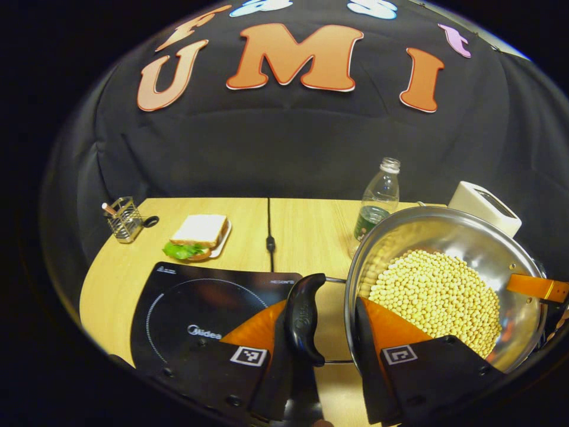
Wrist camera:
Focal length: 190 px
[request] Quick one: how much further out is the surface at x=458, y=194 than the white toaster at x=484, y=207? Measure in millimeters.
[reply] It's 103 millimetres deeper.
[request] The plate at x=223, y=239 — depth? Measure in millimeters.
[reply] 422 millimetres from the camera.
[request] Could you check which is nearer to the camera, the steel pot at x=446, y=235 or the surface at x=227, y=231?
[reply] I'd say the steel pot at x=446, y=235.
[request] I want the depth gap: how far behind the surface at x=315, y=140 is the surface at x=280, y=183? Measure in millimeters.
[reply] I'd say 104 millimetres.
[request] How far apart are the surface at x=296, y=171 and the surface at x=363, y=174 in real space, point to point? Measure in millimeters.
[reply] 202 millimetres
